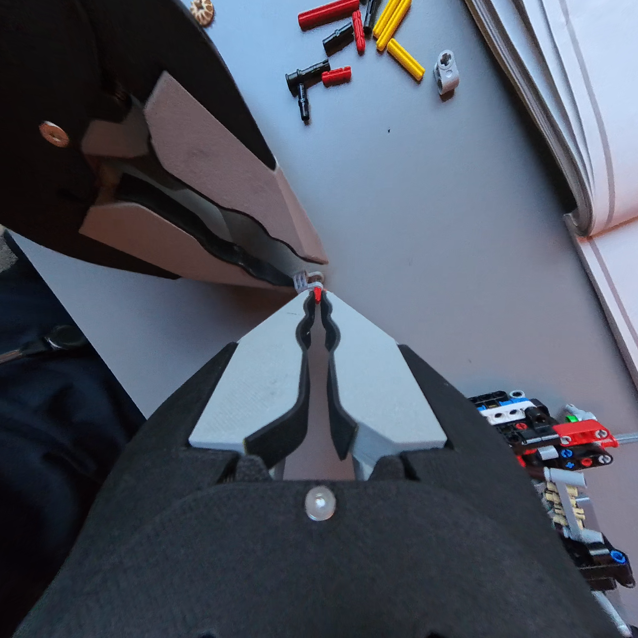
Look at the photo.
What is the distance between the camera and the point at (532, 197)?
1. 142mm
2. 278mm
1
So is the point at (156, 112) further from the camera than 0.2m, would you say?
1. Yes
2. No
2
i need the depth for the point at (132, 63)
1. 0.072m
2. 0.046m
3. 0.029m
1
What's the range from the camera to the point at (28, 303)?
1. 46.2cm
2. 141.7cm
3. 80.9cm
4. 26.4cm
4
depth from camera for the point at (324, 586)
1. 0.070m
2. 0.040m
2
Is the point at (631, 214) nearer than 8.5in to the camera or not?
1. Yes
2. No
1
